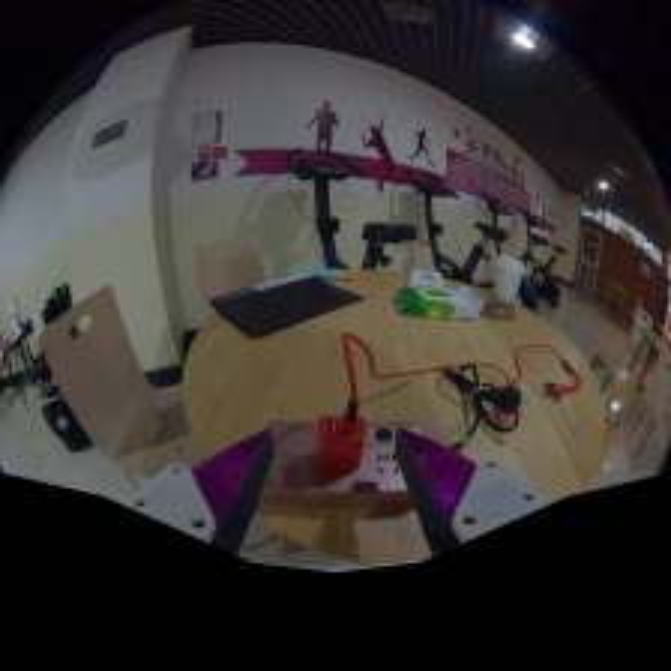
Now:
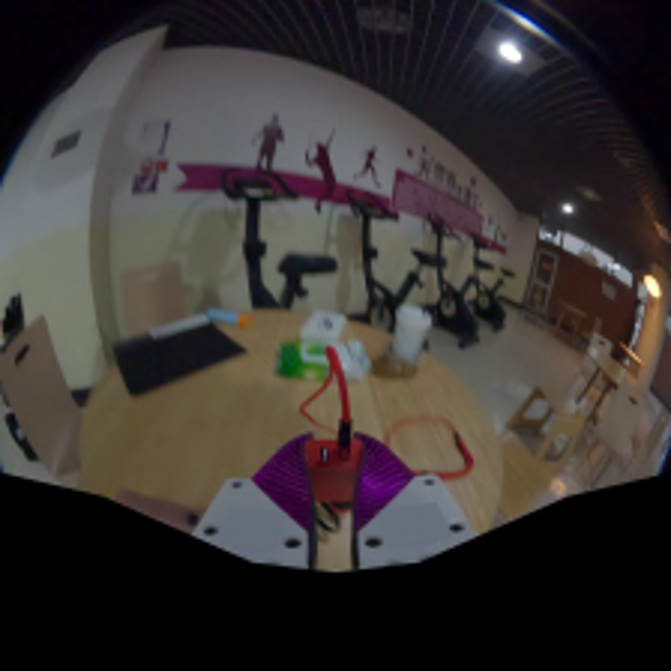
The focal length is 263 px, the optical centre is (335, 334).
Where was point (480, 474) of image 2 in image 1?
[588, 390]
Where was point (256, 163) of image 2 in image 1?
[315, 146]
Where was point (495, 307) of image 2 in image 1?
[550, 284]
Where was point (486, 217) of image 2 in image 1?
[534, 195]
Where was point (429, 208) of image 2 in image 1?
[482, 186]
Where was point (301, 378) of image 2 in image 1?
[425, 317]
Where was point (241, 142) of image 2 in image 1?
[297, 127]
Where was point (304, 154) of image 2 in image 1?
[359, 136]
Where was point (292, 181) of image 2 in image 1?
[353, 161]
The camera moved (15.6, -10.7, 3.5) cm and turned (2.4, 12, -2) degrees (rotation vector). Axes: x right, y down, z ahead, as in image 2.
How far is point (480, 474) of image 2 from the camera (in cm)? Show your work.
Match in image 1: (588, 390)
Lens distortion: too large to triangulate
Depth ≈ 36.2 cm
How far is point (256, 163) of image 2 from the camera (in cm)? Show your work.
Match in image 1: (315, 146)
Lens distortion: too large to triangulate
Depth ≈ 166.1 cm
